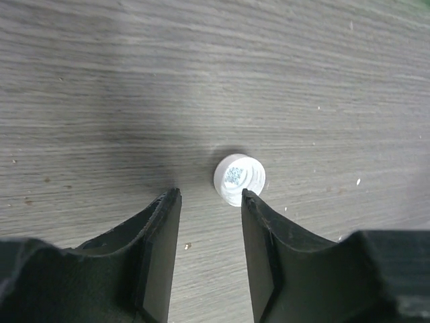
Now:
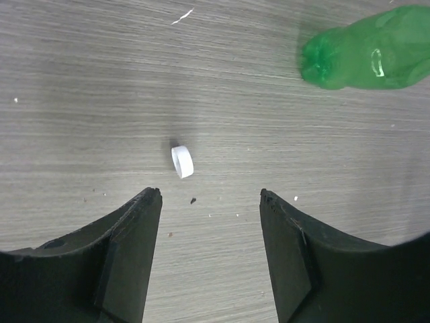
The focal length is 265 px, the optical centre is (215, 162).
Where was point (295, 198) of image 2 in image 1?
[358, 181]
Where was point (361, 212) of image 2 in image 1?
[416, 196]
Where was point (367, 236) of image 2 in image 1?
[413, 223]
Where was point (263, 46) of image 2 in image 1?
out of view
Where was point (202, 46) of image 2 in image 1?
out of view
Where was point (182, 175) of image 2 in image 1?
moved
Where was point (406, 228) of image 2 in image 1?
out of view
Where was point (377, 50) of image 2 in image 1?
out of view
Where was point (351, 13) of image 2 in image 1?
out of view
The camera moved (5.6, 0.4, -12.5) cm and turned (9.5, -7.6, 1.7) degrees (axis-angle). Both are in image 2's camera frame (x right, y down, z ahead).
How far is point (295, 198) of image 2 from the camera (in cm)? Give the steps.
Match in image 1: (358, 181)
Lens distortion: small
With the camera's turn undone = (358, 181) rotated by (-9.5, 7.6, -1.7) degrees = (413, 225)
Disparity in x = 413 - 295 = 118 px
Pixels from centre = 413 - 215 = 198 px
Depth = (focal length * move right - pixels from centre * move ahead) / disparity = (265 * 5.6 - 198 * (-12.5)) / 118 = (1484 - (-2475)) / 118 = 3959 / 118 = 33.6 cm
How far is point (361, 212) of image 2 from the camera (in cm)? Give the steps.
Match in image 1: (416, 196)
Lens distortion: small
With the camera's turn undone = (416, 196) rotated by (-9.5, 7.6, -1.7) degrees = (489, 242)
Disparity in x = 489 - 361 = 128 px
Pixels from centre = 489 - 215 = 274 px
Depth = (focal length * move right - pixels from centre * move ahead) / disparity = (265 * 5.6 - 274 * (-12.5)) / 128 = (1484 - (-3425)) / 128 = 4909 / 128 = 38.4 cm
